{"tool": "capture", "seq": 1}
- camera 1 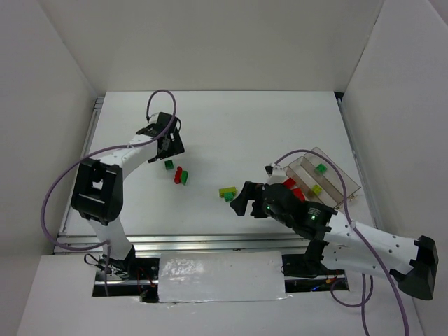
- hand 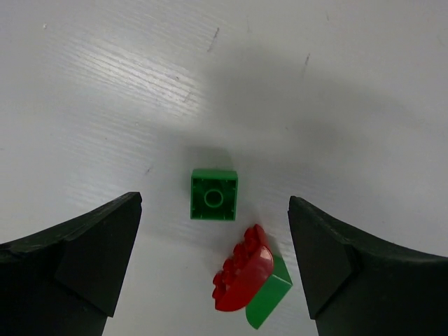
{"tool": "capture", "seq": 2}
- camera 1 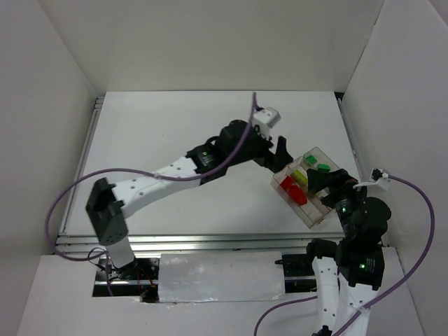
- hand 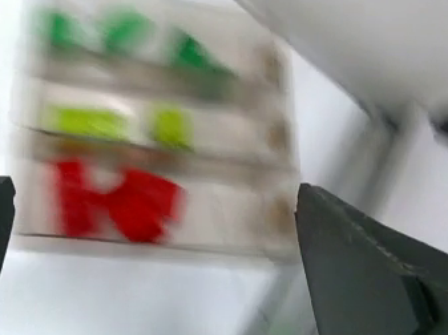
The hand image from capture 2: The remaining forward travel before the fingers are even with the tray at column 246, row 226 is 160 mm.
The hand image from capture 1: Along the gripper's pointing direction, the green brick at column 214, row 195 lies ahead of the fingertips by 27 mm.
